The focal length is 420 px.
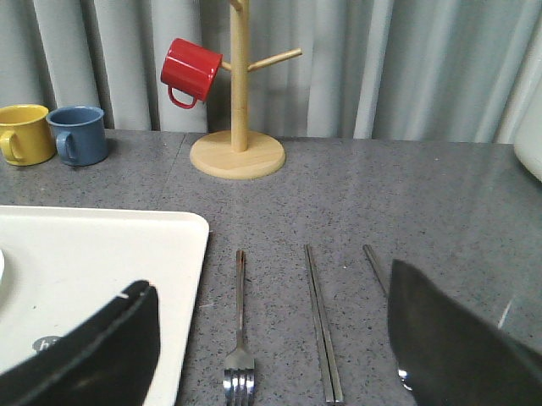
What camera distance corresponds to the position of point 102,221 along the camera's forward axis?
496 millimetres

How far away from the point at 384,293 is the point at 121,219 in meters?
0.309

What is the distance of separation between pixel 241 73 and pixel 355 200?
23.6 cm

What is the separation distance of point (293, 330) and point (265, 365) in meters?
0.044

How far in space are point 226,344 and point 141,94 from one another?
0.496 meters

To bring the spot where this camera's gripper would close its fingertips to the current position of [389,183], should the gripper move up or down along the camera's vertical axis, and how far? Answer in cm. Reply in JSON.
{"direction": "up", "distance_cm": 4.5}

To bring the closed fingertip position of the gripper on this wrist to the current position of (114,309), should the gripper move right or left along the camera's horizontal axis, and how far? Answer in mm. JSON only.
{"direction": "left", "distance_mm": 37}

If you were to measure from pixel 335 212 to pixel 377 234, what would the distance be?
0.201ft

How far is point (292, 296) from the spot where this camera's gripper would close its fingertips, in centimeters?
30.6

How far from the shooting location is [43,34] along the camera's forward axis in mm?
650

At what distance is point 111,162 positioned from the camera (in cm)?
62.1

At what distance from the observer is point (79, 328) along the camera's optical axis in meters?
0.088

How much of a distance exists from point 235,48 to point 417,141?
1.207 feet

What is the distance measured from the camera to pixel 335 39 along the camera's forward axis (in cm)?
64.4

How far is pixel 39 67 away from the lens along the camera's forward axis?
0.701 meters

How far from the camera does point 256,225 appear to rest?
507 mm

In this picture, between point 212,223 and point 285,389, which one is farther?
point 212,223

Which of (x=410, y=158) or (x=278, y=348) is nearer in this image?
(x=278, y=348)

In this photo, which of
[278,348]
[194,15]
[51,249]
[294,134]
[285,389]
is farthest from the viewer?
[294,134]

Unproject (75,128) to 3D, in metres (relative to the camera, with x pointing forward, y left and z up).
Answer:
(0.581, 0.266, 0.089)

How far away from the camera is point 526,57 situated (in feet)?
2.191

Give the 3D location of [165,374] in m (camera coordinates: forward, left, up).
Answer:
(0.335, 0.082, -0.145)

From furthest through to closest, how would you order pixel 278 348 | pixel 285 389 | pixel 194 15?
pixel 194 15 → pixel 278 348 → pixel 285 389

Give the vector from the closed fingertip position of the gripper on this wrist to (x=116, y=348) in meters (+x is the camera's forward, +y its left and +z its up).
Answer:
(-0.028, 0.035, -0.001)

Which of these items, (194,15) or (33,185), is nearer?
(33,185)

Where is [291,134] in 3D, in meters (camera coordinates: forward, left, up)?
(0.745, -0.042, 0.106)

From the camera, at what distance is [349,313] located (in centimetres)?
39.8
